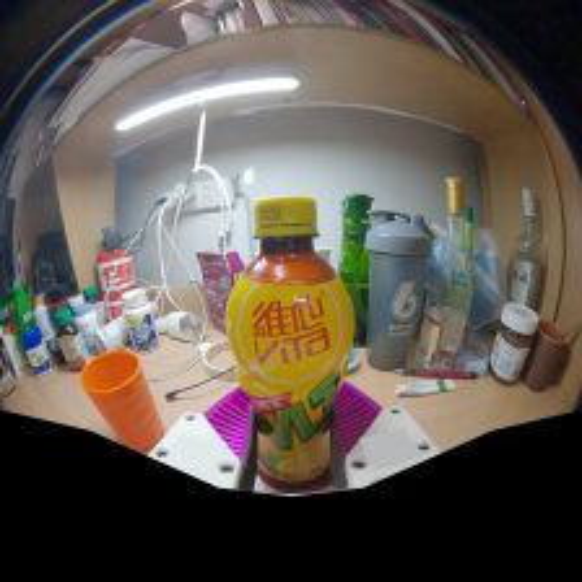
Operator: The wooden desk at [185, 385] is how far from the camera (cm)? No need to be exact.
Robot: ~28cm.
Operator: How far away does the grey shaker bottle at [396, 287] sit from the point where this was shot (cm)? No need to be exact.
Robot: ~26cm.
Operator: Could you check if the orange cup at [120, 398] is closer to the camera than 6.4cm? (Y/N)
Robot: N.
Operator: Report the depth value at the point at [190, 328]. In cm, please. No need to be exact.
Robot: ~41cm.
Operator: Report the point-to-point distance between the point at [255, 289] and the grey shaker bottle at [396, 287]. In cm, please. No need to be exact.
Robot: ~23cm.
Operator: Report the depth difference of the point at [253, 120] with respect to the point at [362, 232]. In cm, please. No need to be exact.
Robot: ~12cm.
